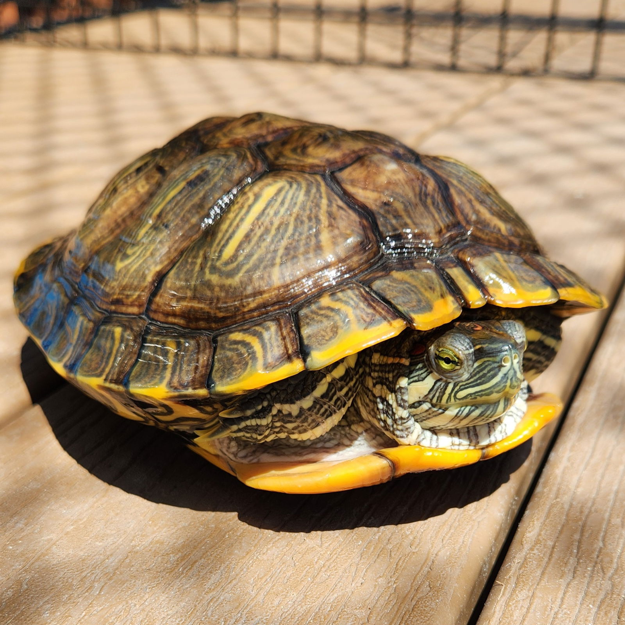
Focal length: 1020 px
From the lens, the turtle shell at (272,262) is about 0.263 m away.
